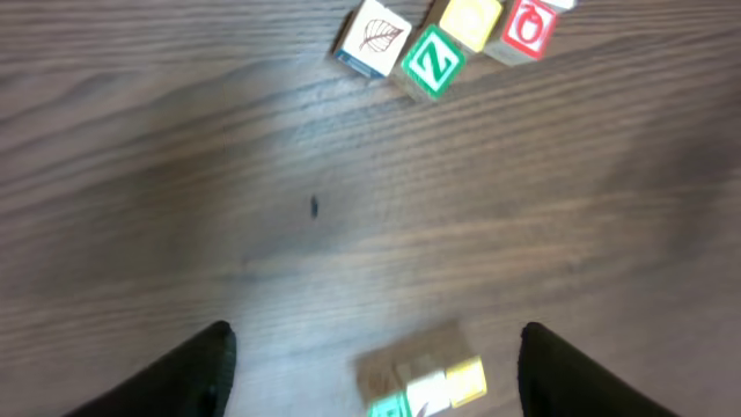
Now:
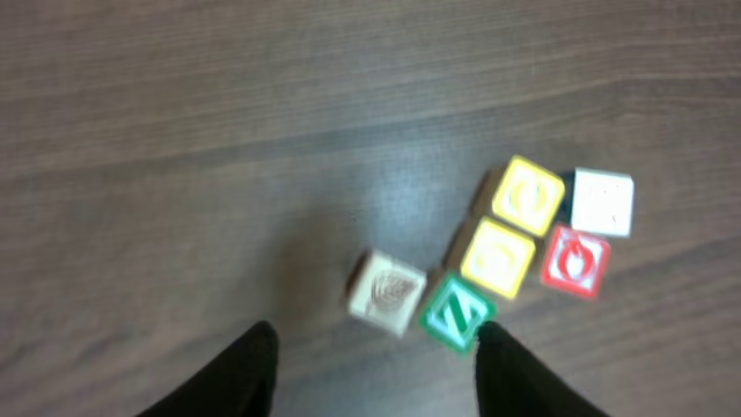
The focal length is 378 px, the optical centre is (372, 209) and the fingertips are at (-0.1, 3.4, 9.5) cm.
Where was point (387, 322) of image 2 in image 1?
[375, 61]
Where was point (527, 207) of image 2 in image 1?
out of view
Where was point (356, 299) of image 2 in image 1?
[349, 37]
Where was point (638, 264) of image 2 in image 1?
[568, 50]
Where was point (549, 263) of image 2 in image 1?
[509, 25]
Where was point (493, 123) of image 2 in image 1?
out of view
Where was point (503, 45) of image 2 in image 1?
out of view
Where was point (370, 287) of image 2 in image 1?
[363, 28]
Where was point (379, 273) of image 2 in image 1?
[371, 16]
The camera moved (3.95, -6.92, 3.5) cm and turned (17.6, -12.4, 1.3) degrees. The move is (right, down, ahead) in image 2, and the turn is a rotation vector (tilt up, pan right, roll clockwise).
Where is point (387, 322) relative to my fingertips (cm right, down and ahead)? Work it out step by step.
Same point in image 1: (375, 61)
Lens distortion: small
Corrected for the turn = (375, 61) rotated by (-17.6, 12.4, -1.3) degrees = (454, 182)
Disparity in y = 182 − 322 = -140 px
Pixels from centre = 182 − 209 = -27 px
Depth = (focal length × move down − pixels from centre × move ahead) / disparity = (378 × (-6.92) − (-27) × 3.5) / (-140) = (-2615.76 − (-94.5)) / (-140) = -2521.26 / (-140) = 18.0 cm
Right of the camera = (x − centre x) × depth / focal length = (387 − 372) × 18.0 / 378 = 0.7 cm
Down from the camera = (y − centre y) × depth / focal length = (322 − 209) × 18.0 / 378 = 5.4 cm
Offset = (right, down, depth) − fingertips = (0.7, 5.4, 18.0) − (-0.1, 3.4, 9.5) = (0.8, 2.0, 8.5) cm
Would closing now pinch that exact spot? no
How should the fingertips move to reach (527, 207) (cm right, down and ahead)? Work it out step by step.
Same point in image 1: out of view, so can't triangulate
Depth by eye ≈ 18.4 cm
Right of the camera = (x − centre x) × depth / focal length = (527 − 372) × 18.4 / 378 = 7.5 cm
Down from the camera = (y − centre y) × depth / focal length = (207 − 209) × 18.4 / 378 = -0.1 cm
Offset = (right, down, depth) − fingertips = (7.5, -0.1, 18.4) − (-0.1, 3.4, 9.5) = (7.6, -3.5, 8.9) cm
Would closing now pinch that exact spot? no
